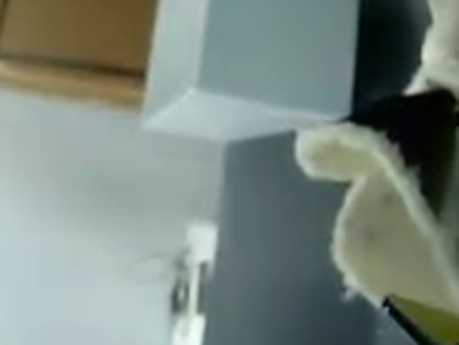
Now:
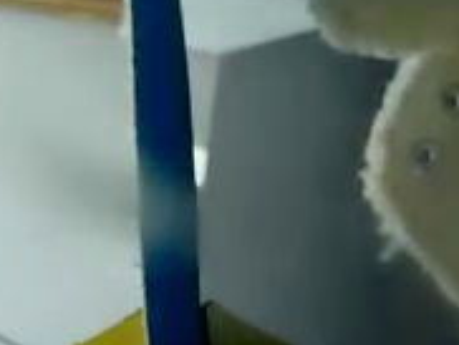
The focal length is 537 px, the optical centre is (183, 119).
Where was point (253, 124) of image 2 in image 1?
[257, 205]
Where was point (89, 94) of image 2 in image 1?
[101, 174]
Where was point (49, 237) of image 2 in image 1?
[62, 308]
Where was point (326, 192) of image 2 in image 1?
[317, 261]
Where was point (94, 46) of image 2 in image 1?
[107, 129]
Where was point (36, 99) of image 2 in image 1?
[51, 178]
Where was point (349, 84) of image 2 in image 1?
hidden
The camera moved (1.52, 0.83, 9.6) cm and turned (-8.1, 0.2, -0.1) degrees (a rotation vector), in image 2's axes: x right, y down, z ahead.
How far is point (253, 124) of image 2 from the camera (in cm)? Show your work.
Same point in image 1: (257, 205)
Lens distortion: small
Without the rotation = (257, 205) rotated by (8.1, -0.2, 0.1) degrees = (254, 128)
Parallax in y = 128 - 124 = 4 px, too small to triangulate
Estimated depth: about 55.9 cm
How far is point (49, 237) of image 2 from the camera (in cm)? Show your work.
Same point in image 1: (62, 308)
Lens distortion: too large to triangulate
Estimated depth: about 150.0 cm
